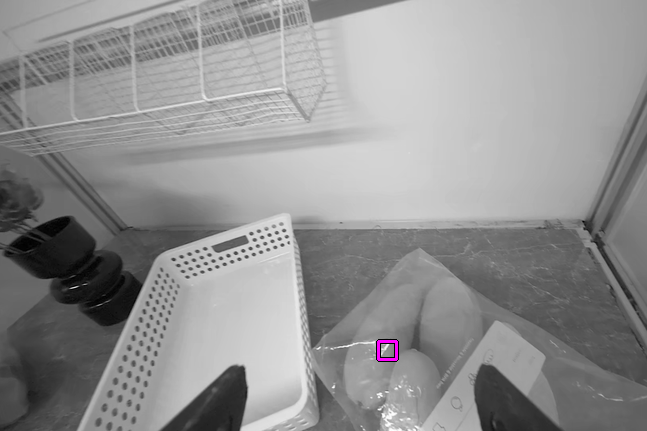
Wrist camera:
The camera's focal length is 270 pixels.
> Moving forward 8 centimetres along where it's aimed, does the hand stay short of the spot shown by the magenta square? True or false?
True.
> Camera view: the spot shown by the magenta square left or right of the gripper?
Right.
